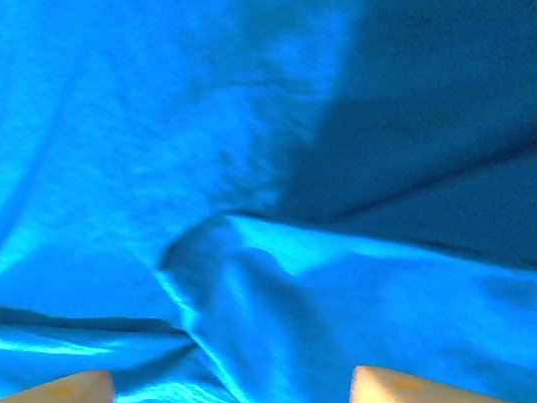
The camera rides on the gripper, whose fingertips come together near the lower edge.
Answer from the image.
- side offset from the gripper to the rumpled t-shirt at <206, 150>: left 0.009 metres
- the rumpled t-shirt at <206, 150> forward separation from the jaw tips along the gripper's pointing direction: 0.085 metres
